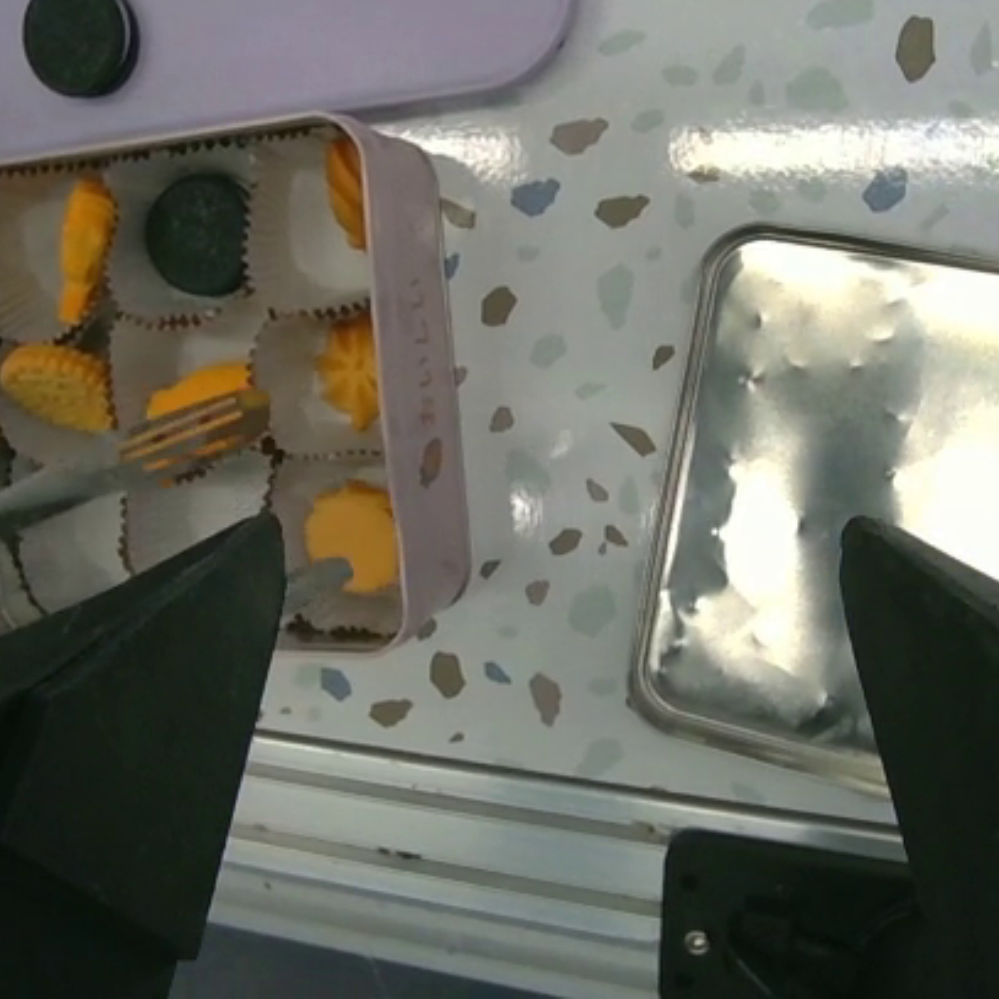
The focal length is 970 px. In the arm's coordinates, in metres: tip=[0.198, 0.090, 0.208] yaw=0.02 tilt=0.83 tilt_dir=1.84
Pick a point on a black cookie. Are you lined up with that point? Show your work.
Black cookie: pixel (197, 214)
Where the gripper would land, going straight down: (713, 433)
Offset right in the picture ≈ -0.191 m
Offset up in the picture ≈ 0.081 m
Picture right, in the arm's axes = (cos(yaw), sin(yaw)) = (cos(0.02), sin(0.02)) = (1.000, 0.020)
Picture up, in the arm's axes = (-sin(yaw), cos(yaw)) = (-0.020, 1.000)
Move = offset right * picture right + offset up * picture up = -0.191 * (1.000, 0.020) + 0.081 * (-0.020, 1.000) = (-0.193, 0.077) m
New position = tip + move = (0.198, 0.090) + (-0.193, 0.077) = (0.005, 0.167) m
Length of the move = sqrt((-0.193)^2 + 0.077^2) = 0.208 m
Lined up (within 0.02 m)? 0.208 >= 0.02, so no
